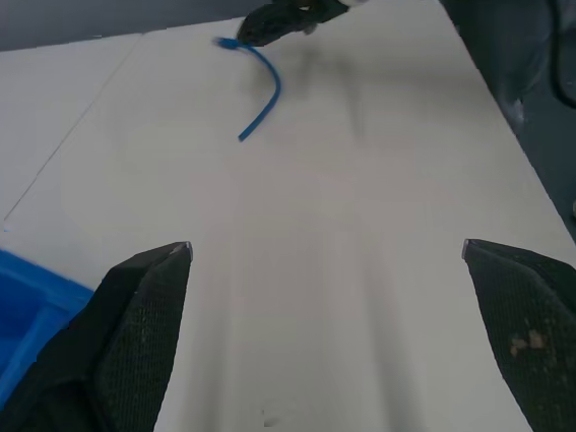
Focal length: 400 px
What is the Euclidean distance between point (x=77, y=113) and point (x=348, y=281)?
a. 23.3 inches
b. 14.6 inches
b
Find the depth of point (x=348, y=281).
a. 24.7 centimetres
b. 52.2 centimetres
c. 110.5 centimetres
a
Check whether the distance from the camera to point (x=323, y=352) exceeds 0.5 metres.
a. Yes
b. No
b
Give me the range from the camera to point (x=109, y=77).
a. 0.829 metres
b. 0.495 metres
b
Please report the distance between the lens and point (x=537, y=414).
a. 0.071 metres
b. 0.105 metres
a
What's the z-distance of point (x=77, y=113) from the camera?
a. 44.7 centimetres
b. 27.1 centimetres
a
